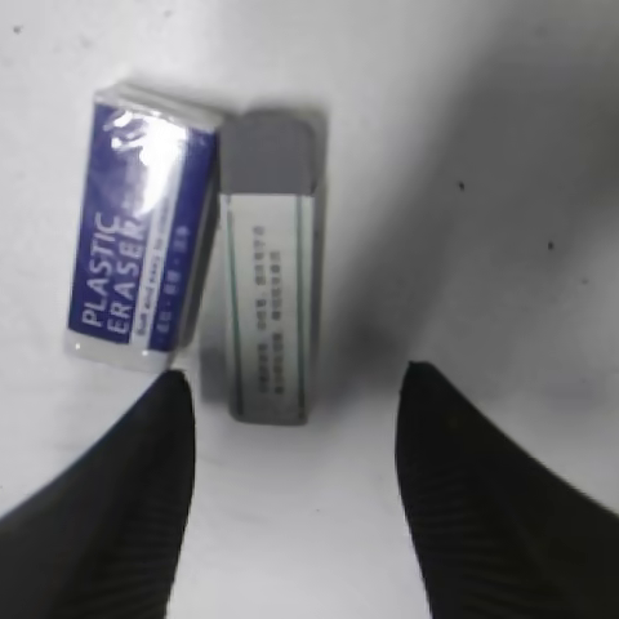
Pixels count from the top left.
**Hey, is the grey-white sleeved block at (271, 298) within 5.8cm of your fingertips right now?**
Yes.

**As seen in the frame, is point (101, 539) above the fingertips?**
No.

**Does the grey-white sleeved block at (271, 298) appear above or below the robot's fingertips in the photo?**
Above.

